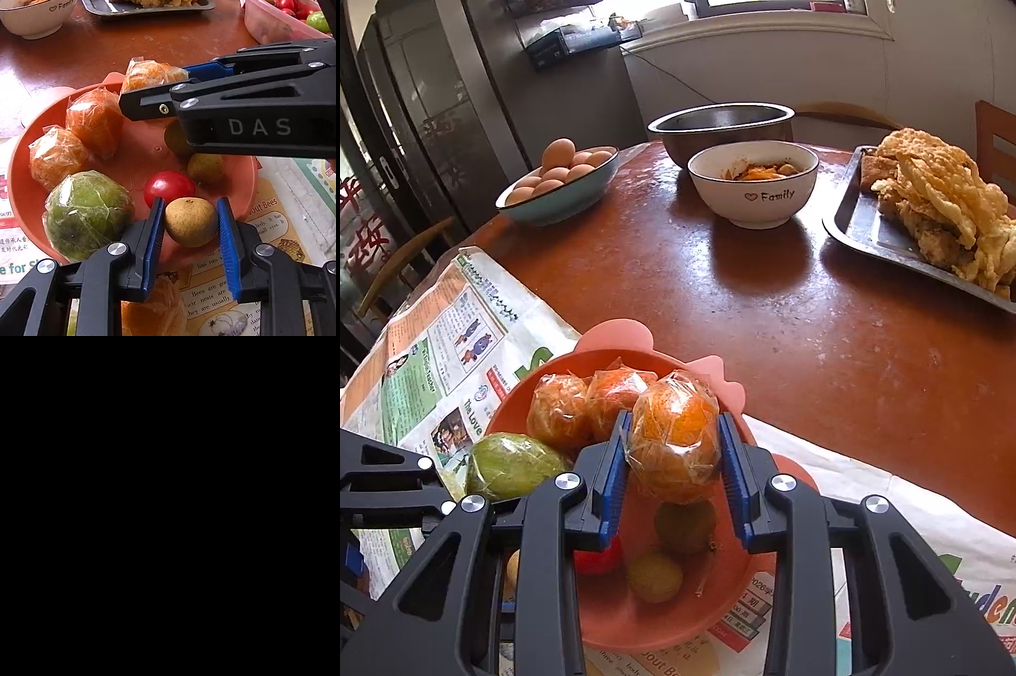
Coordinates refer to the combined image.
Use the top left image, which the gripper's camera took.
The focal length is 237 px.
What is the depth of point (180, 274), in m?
0.126
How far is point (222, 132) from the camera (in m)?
0.078
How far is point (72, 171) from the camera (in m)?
0.119
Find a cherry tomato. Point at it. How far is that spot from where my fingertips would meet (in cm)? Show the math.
Where the fingertips would meet: pixel (189, 211), depth ≈ 13.1 cm
Cherry tomato: pixel (169, 188), depth ≈ 12.9 cm
Forward = object depth - fingertip depth = 12.9 - 13.1 = -0.2 cm
Right of the fingertips ≈ -1.1 cm
Down from the fingertips ≈ -1.4 cm
Total distance = √(forward² + right² + down²) = √((-0.2)² + (-1.1)² + (-1.4)²) = 1.8 cm
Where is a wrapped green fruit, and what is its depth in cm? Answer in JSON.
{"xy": [88, 213], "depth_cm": 8.8}
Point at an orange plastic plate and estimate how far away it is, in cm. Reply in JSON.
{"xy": [18, 173], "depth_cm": 11.3}
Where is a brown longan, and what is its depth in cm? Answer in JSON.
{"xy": [191, 222], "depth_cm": 10.4}
